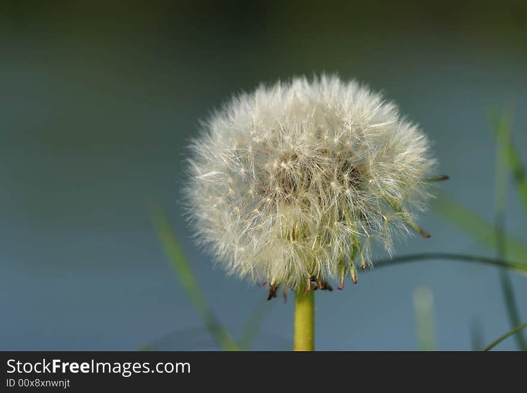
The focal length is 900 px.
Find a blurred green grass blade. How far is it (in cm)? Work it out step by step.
Location: (188, 278)
Opposite edges: (151, 205), (227, 350)
Size in the image = √((227 − 151)² + (350 − 205)²) = 164 px
True size ≈ 3.4 cm
Depth = focal length × true size / size in the image = 900 × 3.4 / 164 = 18.7 cm
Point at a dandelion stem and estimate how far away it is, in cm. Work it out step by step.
Location: (304, 320)
Opposite edges: (303, 350), (304, 291)
Size in the image = √((304 − 303)² + (350 − 291)²) = 59 px
True size ≈ 1.0 cm
Depth = focal length × true size / size in the image = 900 × 1.0 / 59 = 15.3 cm
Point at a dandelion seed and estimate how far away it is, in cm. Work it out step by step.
Location: (306, 182)
Opposite edges: (188, 210), (429, 149)
Size in the image = √((429 − 188)² + (210 − 149)²) = 249 px
True size ≈ 4.5 cm
Depth = focal length × true size / size in the image = 900 × 4.5 / 249 = 16.3 cm
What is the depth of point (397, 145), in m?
0.165
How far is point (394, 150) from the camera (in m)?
0.165
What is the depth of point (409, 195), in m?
0.164
